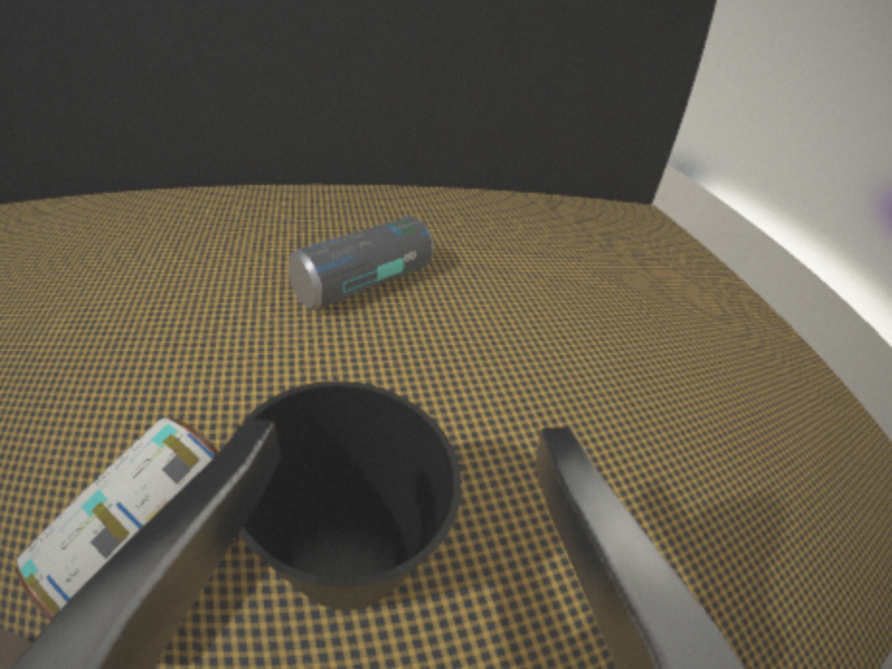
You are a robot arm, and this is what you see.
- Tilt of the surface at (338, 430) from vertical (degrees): 8
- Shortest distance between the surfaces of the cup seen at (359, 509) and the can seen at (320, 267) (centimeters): 16.3
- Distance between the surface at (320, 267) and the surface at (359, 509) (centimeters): 19.0
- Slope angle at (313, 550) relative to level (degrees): 0
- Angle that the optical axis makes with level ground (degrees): 40
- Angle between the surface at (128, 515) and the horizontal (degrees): 17
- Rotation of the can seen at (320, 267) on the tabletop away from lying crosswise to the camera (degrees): 45
